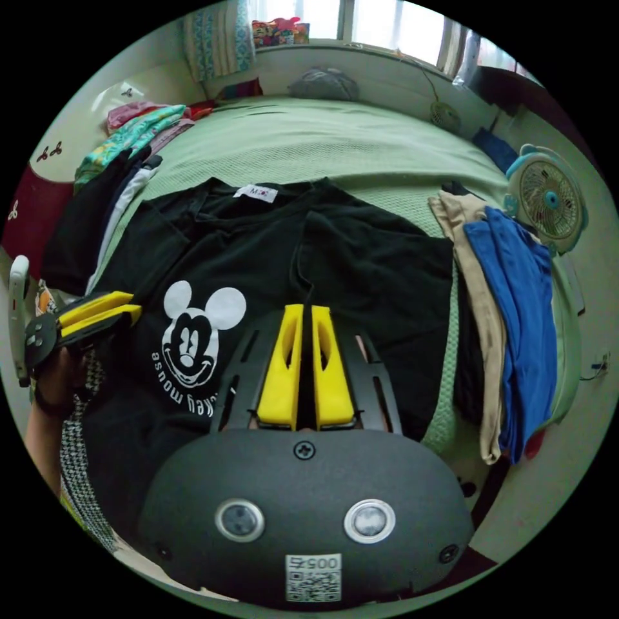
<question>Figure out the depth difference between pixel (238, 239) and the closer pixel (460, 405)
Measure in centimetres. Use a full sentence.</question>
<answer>Pixel (238, 239) is more remote from the camera than pixel (460, 405) by 7.1 cm.</answer>
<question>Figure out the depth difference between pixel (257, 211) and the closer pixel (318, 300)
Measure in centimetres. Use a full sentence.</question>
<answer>Pixel (257, 211) is more remote from the camera than pixel (318, 300) by 3.7 cm.</answer>
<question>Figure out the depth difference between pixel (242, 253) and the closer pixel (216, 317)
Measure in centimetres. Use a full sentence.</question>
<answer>Pixel (242, 253) is more remote from the camera than pixel (216, 317) by 2.7 cm.</answer>
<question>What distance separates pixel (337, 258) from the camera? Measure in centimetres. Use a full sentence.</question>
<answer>From the look of it, pixel (337, 258) is 18.9 cm from the camera.</answer>
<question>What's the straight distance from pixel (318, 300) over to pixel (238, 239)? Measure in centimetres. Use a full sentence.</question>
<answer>The real-world distance between pixel (318, 300) and pixel (238, 239) is approximately 13.0 cm.</answer>
